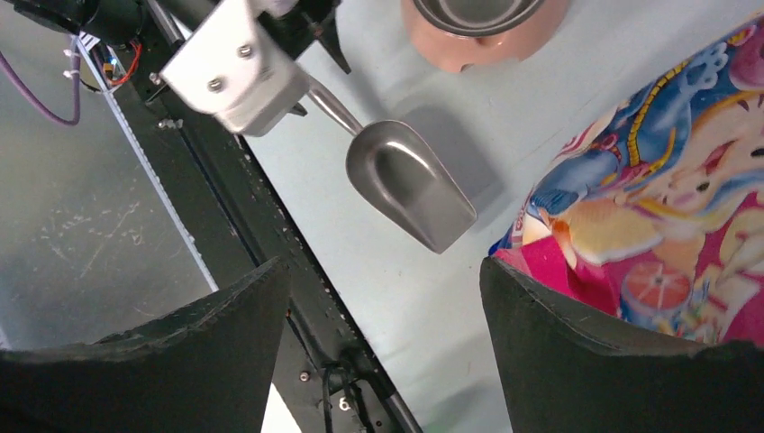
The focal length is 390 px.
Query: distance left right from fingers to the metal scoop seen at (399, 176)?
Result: right 0.6 in
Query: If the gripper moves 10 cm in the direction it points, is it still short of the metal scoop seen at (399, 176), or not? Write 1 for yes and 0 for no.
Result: 1
